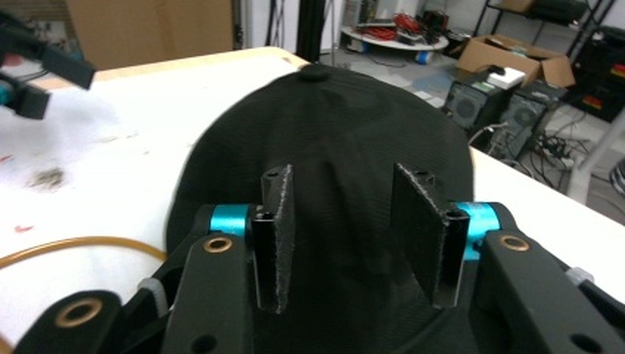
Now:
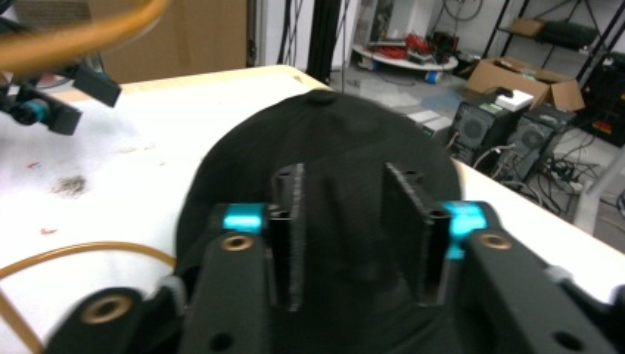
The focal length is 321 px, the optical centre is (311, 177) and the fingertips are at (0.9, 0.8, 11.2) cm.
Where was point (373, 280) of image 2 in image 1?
[383, 274]
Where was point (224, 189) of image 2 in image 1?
[215, 182]
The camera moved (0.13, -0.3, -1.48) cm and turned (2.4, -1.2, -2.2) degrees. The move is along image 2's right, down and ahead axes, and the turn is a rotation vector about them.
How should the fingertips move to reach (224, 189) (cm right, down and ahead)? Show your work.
In image 1: (215, 182)
Lens distortion: small
Without the rotation = (215, 182) rotated by (-2.4, 1.2, 2.2) degrees = (222, 192)
Shift in y = 192 − 189 = 3 px, too small to triangulate
Estimated depth ≈ 15.8 cm
Right of the camera = (x − centre x) × depth ÷ focal length = (224 − 311) × 15.8 ÷ 321 = -4.3 cm
Down from the camera = (y − centre y) × depth ÷ focal length = (189 − 177) × 15.8 ÷ 321 = 0.6 cm
Offset = (right, down, depth) − fingertips = (-4.3, 0.6, 15.8) − (0.9, 0.8, 11.2) = (-5.2, -0.2, 4.6) cm
Is that point where the fingertips would close? no
